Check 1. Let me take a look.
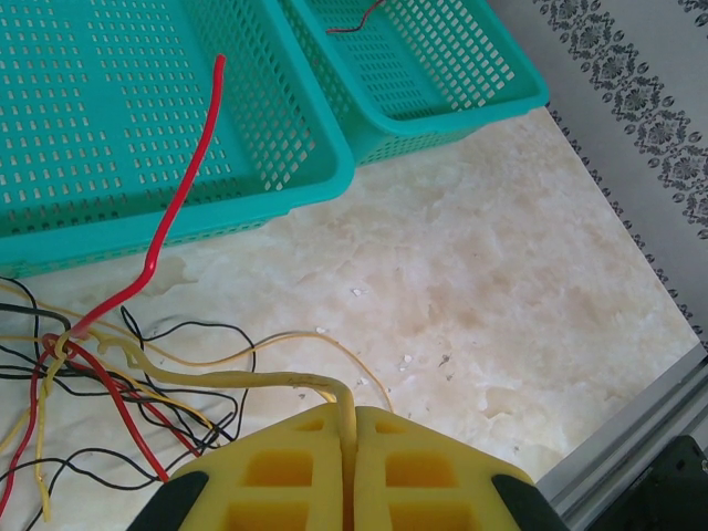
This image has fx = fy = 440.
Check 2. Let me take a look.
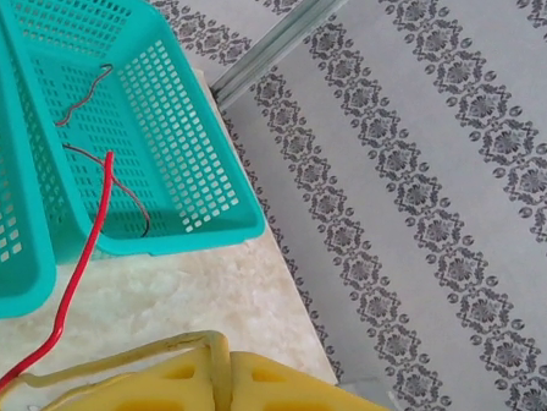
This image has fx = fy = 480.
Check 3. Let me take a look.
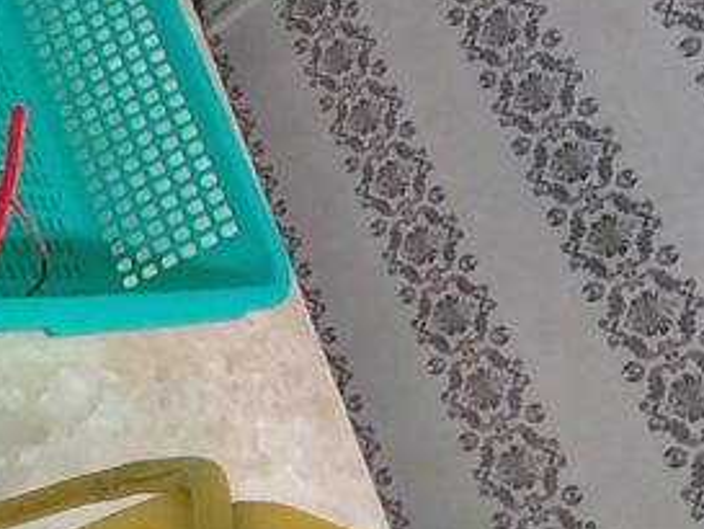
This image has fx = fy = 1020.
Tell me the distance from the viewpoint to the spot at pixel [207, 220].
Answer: 57.1 cm
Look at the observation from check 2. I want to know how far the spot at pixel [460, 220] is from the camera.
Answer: 68.8 cm
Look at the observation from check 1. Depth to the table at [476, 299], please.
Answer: 43.8 cm
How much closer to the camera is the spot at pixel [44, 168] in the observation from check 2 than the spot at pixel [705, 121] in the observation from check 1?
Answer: 19.4 cm
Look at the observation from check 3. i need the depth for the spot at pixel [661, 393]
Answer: 71.3 cm
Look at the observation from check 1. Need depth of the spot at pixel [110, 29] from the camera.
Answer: 39.4 cm
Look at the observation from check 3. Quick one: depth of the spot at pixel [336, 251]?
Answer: 84.9 cm
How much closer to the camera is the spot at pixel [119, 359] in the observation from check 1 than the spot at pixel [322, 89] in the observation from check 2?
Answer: 52.5 cm
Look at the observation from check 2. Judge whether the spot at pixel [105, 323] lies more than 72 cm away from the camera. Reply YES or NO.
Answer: NO
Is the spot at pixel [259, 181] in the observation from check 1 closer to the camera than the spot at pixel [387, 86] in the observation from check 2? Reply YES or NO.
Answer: YES
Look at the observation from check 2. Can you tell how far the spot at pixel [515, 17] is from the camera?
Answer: 66.0 cm
